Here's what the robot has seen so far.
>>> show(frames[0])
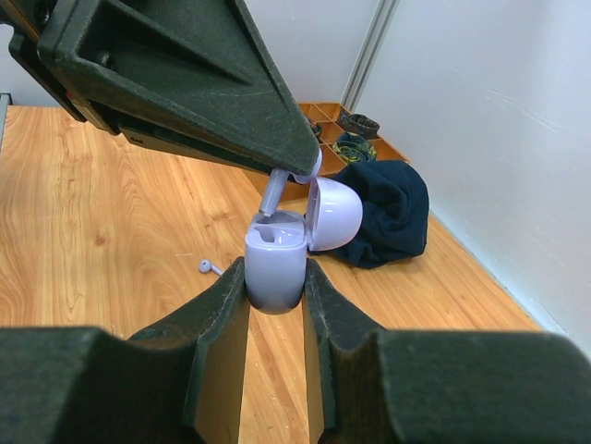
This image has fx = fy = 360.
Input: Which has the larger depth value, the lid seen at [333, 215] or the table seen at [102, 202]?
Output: That's the table.
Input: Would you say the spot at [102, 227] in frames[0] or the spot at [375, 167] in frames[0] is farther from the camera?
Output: The spot at [375, 167] in frames[0] sits farther back.
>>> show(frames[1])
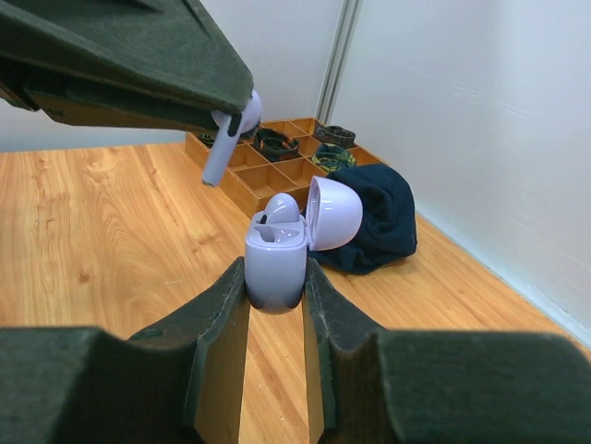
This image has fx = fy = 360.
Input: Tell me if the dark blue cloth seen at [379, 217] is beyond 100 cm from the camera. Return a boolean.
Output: False
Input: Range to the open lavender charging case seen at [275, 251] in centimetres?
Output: Maybe 10.8 cm.
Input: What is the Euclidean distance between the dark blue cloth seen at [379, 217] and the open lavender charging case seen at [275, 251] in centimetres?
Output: roughly 44.2 cm
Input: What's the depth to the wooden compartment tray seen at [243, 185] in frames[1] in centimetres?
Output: It's about 59.2 cm away.
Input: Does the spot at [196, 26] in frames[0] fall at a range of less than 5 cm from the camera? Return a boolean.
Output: False
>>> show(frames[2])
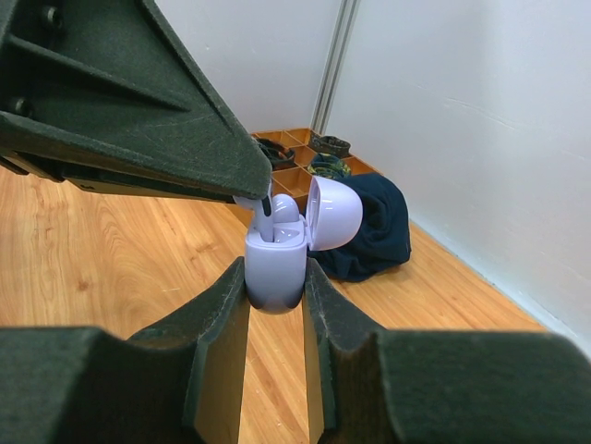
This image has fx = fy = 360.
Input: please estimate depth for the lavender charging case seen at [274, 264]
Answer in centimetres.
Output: The camera is 10.9 cm from the lavender charging case seen at [274, 264].
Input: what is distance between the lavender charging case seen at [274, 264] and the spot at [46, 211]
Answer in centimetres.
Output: roughly 56.5 cm
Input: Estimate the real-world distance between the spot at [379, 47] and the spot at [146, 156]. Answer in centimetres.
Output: I'd say 79.6 cm.
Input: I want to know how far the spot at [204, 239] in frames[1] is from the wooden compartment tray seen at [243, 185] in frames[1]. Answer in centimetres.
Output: 11.3 cm
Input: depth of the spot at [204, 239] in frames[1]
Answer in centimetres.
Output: Estimated at 53.6 cm.
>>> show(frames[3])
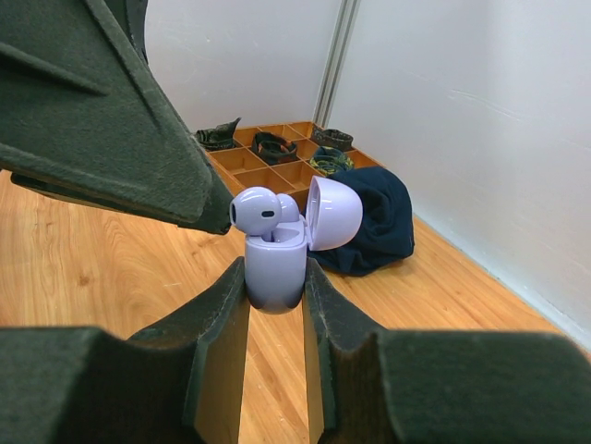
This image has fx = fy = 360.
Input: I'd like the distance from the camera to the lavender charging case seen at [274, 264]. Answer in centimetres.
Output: Depth: 10.9 cm.
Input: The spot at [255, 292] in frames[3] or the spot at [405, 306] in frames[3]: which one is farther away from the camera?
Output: the spot at [405, 306] in frames[3]
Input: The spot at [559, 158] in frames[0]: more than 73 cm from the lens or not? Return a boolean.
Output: False
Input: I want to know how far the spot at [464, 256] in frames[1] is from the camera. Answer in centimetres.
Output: About 63.7 cm from the camera.
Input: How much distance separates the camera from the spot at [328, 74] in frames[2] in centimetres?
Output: Depth: 89.9 cm.
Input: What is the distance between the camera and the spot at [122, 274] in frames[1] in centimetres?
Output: The spot at [122, 274] in frames[1] sits about 45.3 cm away.
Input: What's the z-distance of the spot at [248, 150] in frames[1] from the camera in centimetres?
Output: Approximately 71.2 cm.
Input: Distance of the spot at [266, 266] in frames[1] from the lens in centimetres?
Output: The spot at [266, 266] in frames[1] sits about 10.9 cm away.
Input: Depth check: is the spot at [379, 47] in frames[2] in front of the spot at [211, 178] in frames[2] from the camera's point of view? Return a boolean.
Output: False
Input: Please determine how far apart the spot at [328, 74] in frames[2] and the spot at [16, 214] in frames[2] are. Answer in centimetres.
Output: approx 71.8 cm
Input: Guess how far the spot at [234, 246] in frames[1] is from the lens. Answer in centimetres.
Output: About 53.9 cm from the camera.
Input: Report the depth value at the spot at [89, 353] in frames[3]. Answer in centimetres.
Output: About 3.4 cm from the camera.
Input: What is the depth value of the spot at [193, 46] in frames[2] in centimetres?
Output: It's 70.6 cm away.
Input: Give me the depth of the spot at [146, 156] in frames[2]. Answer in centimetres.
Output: That's 10.5 cm.
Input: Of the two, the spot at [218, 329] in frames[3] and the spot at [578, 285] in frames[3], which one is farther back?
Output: The spot at [578, 285] in frames[3] lies farther out.
